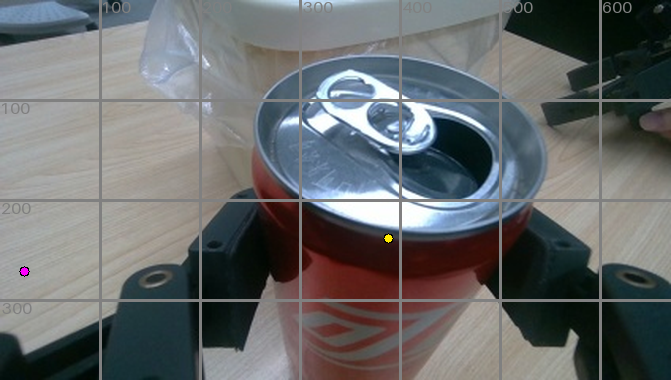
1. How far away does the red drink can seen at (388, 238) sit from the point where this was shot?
The depth is 5.9cm.
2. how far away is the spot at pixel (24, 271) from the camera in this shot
20.2cm or so.
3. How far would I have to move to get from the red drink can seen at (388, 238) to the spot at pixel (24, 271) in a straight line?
That's roughly 24.4cm.
